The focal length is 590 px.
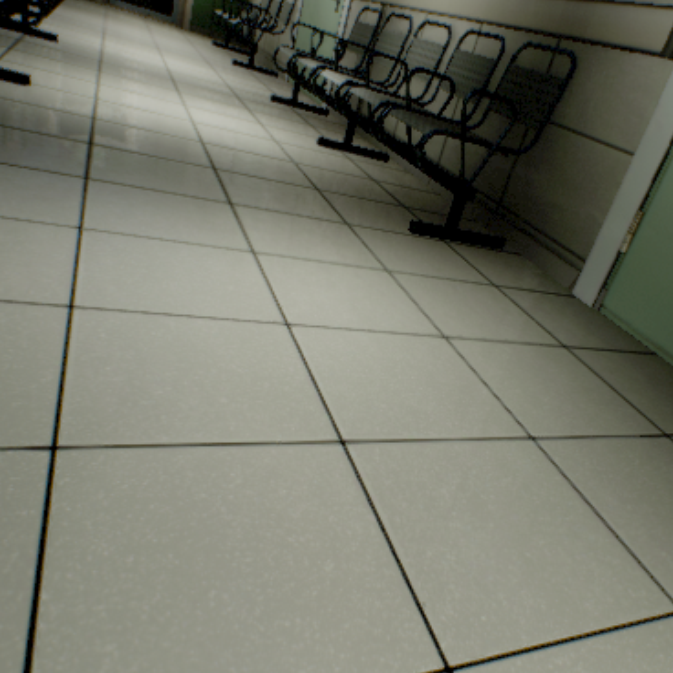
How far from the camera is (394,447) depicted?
1.22m

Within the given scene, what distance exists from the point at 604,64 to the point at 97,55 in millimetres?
3963

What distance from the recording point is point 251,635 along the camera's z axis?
2.58 ft

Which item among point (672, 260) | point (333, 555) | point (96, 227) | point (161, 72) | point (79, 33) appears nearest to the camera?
point (333, 555)

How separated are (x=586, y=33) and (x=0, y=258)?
8.28ft

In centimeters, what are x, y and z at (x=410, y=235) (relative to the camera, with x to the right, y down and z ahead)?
(36, -47, 273)

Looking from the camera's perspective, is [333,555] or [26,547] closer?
[26,547]

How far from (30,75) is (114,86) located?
0.72 metres

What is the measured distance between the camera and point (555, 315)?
2.24 m

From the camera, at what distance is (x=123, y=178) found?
2367 mm

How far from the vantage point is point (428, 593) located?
90 cm

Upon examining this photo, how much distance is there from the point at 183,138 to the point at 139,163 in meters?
0.71

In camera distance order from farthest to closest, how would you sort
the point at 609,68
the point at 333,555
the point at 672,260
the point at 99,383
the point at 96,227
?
the point at 609,68, the point at 672,260, the point at 96,227, the point at 99,383, the point at 333,555

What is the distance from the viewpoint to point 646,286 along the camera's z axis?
219cm

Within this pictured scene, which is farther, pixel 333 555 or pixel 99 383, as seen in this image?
pixel 99 383

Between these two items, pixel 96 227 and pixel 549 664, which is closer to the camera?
pixel 549 664

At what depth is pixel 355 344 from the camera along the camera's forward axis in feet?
5.25

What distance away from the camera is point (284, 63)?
25.3 ft

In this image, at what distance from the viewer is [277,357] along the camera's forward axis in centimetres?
144

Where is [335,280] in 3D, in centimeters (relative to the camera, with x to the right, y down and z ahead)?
(1, -18, 198)

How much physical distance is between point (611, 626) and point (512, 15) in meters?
3.20

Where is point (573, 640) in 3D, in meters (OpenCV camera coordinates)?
(0.38, 0.48, 0.87)

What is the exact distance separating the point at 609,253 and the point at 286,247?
1366mm
